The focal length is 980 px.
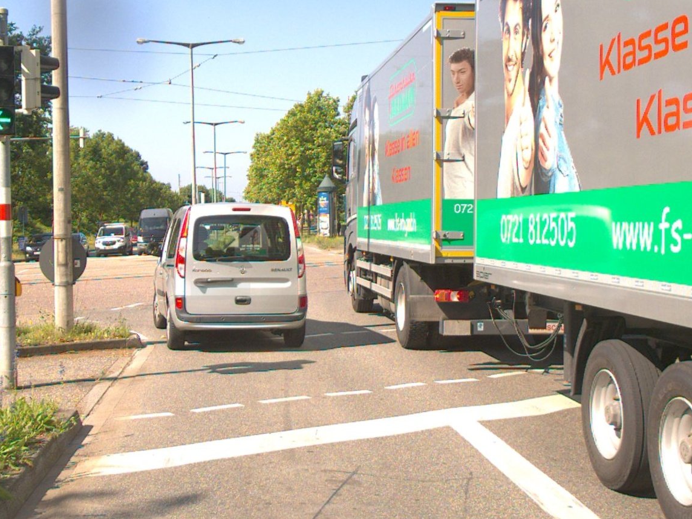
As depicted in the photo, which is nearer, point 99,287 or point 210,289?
point 210,289

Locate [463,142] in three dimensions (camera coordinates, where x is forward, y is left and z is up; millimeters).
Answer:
(10216, -1206, 1157)

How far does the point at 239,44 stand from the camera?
158 feet

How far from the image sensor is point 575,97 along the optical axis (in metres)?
6.37

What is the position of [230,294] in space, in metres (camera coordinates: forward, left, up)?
(11.74, 1.39, -0.41)

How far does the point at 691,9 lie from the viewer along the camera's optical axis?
16.0 ft

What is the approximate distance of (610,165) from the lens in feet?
19.0

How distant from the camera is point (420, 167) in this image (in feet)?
33.9

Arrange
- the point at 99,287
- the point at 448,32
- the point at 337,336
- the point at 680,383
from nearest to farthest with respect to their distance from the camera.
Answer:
1. the point at 680,383
2. the point at 448,32
3. the point at 337,336
4. the point at 99,287

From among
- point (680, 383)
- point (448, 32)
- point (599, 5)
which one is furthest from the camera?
point (448, 32)

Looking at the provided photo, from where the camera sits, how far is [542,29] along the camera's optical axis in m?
7.08

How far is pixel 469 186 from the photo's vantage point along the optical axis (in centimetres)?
1019

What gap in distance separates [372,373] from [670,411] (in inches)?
202

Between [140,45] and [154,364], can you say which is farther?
[140,45]

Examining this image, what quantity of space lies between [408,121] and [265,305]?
2880 millimetres

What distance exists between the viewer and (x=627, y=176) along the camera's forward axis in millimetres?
5645

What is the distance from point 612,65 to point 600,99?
234 mm

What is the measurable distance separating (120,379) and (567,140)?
540 cm

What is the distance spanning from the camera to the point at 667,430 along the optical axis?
5360 millimetres

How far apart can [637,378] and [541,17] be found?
2591 mm

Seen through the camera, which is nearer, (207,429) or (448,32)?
(207,429)

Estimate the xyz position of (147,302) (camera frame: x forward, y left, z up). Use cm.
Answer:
(2001, 410, -86)

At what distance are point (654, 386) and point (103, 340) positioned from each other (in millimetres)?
8098
